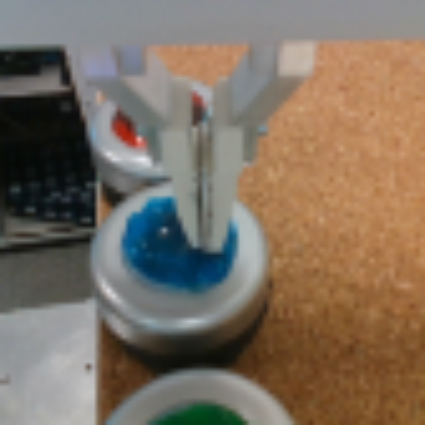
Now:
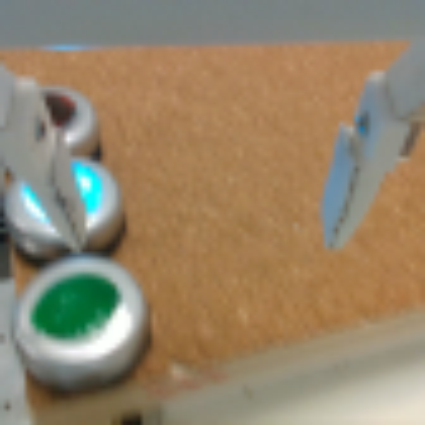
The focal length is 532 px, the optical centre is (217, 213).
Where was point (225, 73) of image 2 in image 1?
[411, 67]
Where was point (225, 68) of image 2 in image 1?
[411, 60]
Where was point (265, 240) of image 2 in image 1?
out of view
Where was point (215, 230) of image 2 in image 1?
[413, 316]
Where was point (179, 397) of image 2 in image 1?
out of view
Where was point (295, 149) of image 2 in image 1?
out of view
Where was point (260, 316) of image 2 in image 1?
out of view
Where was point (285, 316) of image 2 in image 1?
out of view
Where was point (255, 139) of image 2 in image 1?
out of view
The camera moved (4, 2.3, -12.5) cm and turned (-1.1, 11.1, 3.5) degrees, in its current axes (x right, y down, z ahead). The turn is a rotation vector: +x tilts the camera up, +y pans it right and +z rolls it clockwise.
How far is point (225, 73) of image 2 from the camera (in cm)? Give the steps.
In image 1: (411, 67)
Lens distortion: small
Corrected for the turn = (411, 67) rotated by (1.1, -11.1, -3.5) degrees = (292, 55)
Parallax in x = 292 - 225 = 67 px
Pixels from centre = 292 - 217 = 75 px
Depth = (focal length * move right - pixels from centre * move ahead) / parallax = (532 * 4 - 75 * (-12.5)) / 67 = (2128 - (-937.5)) / 67 = 3065.5 / 67 = 45.8 cm
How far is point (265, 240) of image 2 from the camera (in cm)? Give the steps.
In image 1: out of view, so can't triangulate
Estimated depth ~ 35.2 cm
